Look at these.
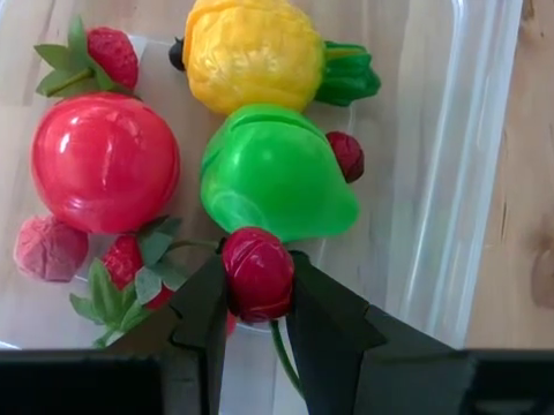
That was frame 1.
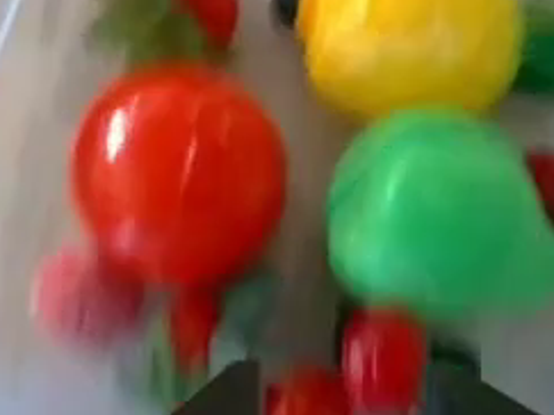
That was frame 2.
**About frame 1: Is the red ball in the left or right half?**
left

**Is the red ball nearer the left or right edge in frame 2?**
left

